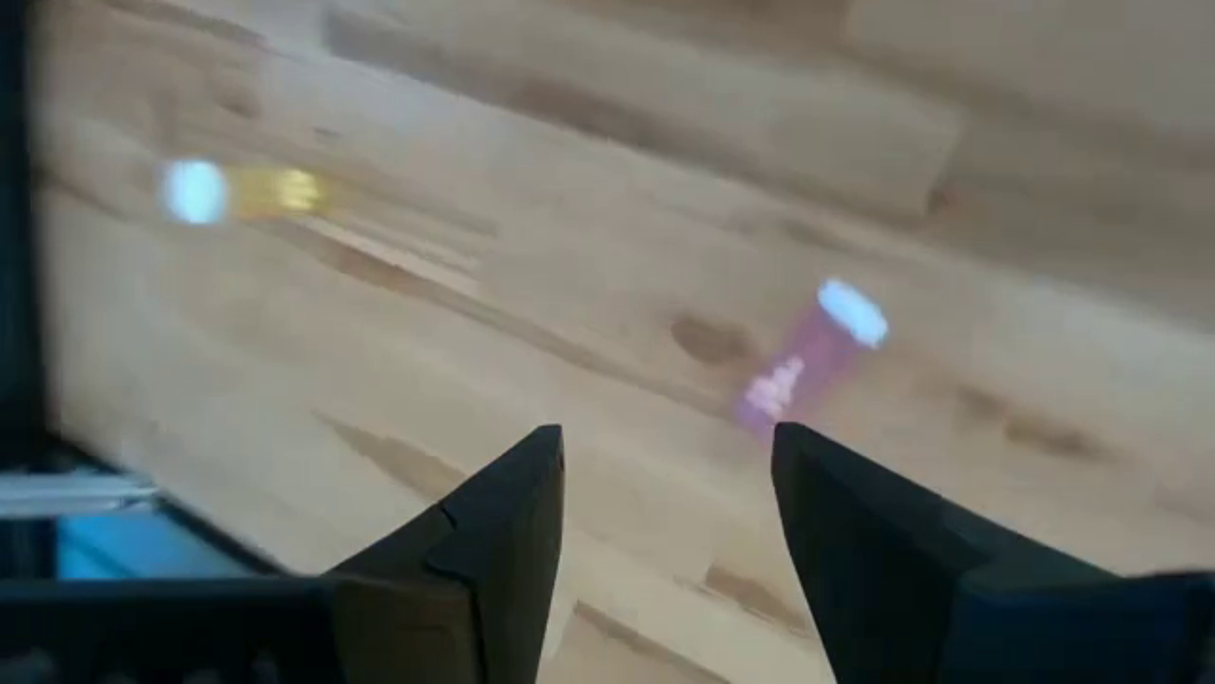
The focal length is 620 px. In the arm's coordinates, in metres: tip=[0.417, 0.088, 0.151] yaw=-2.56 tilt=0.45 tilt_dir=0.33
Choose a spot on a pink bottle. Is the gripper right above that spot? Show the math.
Pink bottle: pixel (841, 329)
Spot straight below the gripper: (810, 305)
Offset right in the picture ≈ 0.013 m
Offset up in the picture ≈ -0.008 m
Picture right, in the arm's axes = (cos(yaw), sin(yaw)) = (cos(-2.56), sin(-2.56)) = (-0.836, -0.549)
Picture up, in the arm's axes = (-sin(yaw), cos(yaw)) = (0.549, -0.836)
Move = offset right × picture right + offset up × picture up = 0.013 × (-0.836, -0.549) + (-0.008) × (0.549, -0.836) = (-0.015, 0.000) m
New position = tip + move = (0.417, 0.088) + (-0.015, 0.000) = (0.402, 0.088) m
Distance to move = √((-0.015)² + 0.000²) = 0.015 m
Lined up (within 0.02 m)? 0.015 < 0.02, so yes
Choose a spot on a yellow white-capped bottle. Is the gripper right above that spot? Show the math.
Yellow white-capped bottle: pixel (217, 192)
Spot straight below the gripper: (810, 305)
Offset right in the picture ≈ -0.237 m
Offset up in the picture ≈ 0.042 m
Picture right, in the arm's axes = (cos(yaw), sin(yaw)) = (cos(-2.56), sin(-2.56)) = (-0.836, -0.549)
Picture up, in the arm's axes = (-sin(yaw), cos(yaw)) = (0.549, -0.836)
Move = offset right × picture right + offset up × picture up = -0.237 × (-0.836, -0.549) + 0.042 × (0.549, -0.836) = (0.221, 0.095) m
New position = tip + move = (0.417, 0.088) + (0.221, 0.095) = (0.638, 0.183) m
Distance to move = √(0.221² + 0.095²) = 0.241 m
Lined up (within 0.02 m)? 0.241 ≥ 0.02, so no
